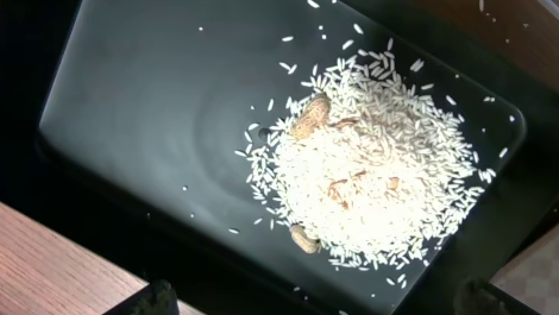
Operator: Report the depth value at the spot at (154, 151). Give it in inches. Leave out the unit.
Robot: 9.4
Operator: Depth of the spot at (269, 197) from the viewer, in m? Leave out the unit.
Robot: 0.230
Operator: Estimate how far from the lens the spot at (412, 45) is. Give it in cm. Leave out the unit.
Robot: 19.6
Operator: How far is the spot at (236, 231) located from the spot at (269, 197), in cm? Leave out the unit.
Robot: 3.1
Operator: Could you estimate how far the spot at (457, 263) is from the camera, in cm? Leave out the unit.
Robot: 20.9
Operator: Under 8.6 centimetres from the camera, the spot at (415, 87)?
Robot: No
